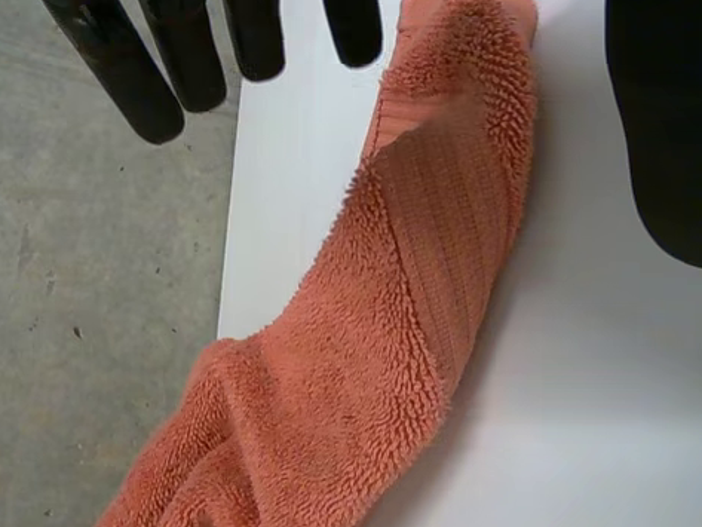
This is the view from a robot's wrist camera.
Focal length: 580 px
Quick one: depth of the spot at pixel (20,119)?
Approximately 41.7 cm.
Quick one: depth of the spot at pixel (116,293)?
Approximately 43.0 cm.
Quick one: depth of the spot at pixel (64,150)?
Approximately 42.9 cm.
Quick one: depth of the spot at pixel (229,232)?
Approximately 48.5 cm.
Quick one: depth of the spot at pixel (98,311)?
Approximately 42.2 cm.
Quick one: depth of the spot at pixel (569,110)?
Approximately 20.3 cm.
